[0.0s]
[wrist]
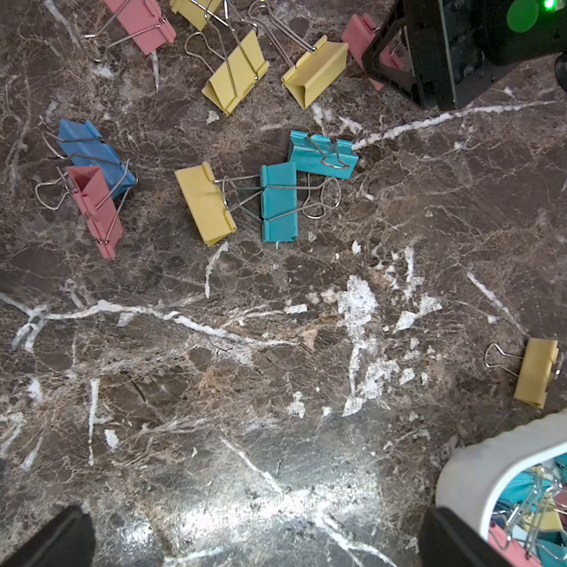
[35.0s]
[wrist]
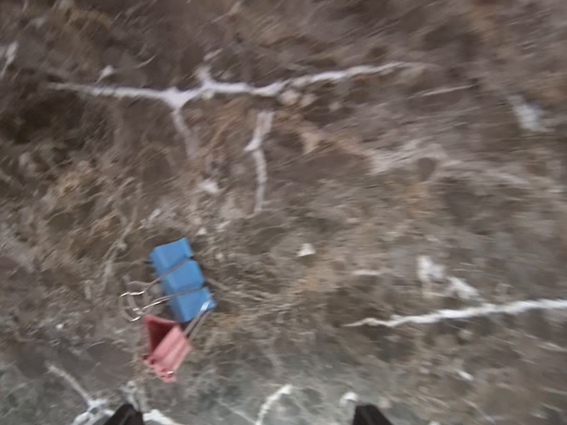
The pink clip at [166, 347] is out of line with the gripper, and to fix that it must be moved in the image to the right.
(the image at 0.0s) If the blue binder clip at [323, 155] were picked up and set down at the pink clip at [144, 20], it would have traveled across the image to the left.
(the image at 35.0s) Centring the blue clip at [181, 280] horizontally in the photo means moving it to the right.
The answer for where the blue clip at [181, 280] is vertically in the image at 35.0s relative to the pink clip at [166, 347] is up.
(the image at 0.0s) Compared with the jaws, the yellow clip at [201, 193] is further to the left in the image.
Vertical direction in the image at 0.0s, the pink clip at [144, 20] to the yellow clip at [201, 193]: down.
